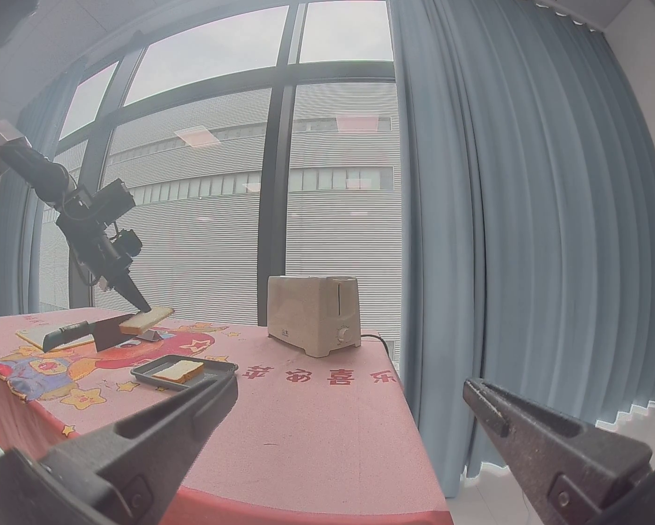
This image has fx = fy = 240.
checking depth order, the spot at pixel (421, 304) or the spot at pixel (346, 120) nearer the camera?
the spot at pixel (421, 304)
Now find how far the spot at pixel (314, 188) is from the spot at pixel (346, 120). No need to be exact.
about 0.37 m
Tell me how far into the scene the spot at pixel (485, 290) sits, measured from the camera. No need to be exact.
about 0.78 m
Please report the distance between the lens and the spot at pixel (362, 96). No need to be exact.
about 1.02 m
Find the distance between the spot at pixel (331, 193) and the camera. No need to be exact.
about 1.03 m
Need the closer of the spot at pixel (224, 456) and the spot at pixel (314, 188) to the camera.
the spot at pixel (224, 456)
